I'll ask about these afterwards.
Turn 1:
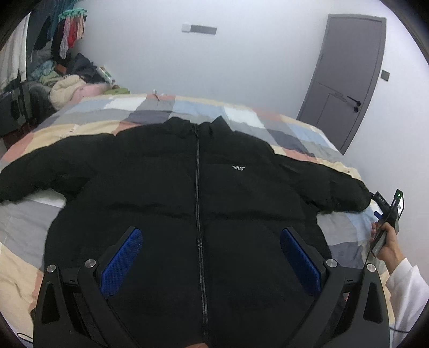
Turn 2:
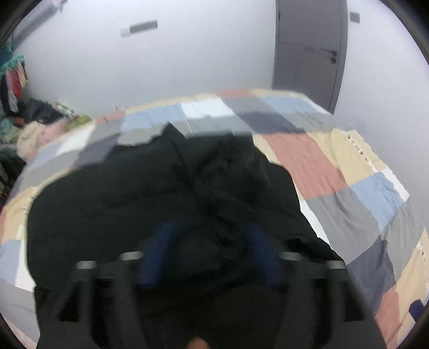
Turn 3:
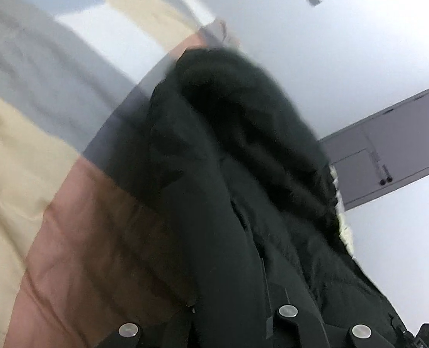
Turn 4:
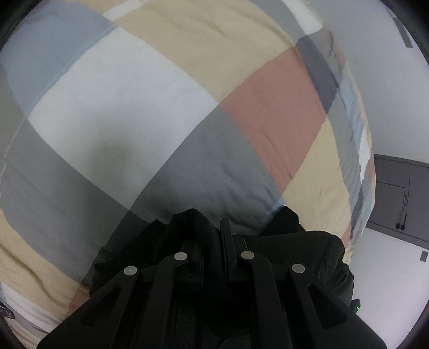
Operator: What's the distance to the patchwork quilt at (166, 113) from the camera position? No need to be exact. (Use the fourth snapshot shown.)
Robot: 7 inches
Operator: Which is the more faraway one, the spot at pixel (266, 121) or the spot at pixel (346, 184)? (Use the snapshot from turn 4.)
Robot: the spot at pixel (346, 184)
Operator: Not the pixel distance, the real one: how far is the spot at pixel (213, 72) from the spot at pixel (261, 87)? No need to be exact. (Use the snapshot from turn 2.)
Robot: 24 inches
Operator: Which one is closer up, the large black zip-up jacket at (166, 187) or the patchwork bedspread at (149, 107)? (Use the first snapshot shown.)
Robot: the large black zip-up jacket
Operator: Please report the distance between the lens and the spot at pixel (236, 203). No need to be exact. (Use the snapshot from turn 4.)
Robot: 9 inches
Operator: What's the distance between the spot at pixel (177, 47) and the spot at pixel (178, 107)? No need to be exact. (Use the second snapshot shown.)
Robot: 42 inches
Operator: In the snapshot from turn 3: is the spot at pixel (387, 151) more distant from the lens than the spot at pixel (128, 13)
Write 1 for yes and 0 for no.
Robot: 1
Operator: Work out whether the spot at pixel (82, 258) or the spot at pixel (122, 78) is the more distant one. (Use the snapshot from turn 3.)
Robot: the spot at pixel (122, 78)
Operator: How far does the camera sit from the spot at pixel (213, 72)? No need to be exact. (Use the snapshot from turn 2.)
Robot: 55 inches
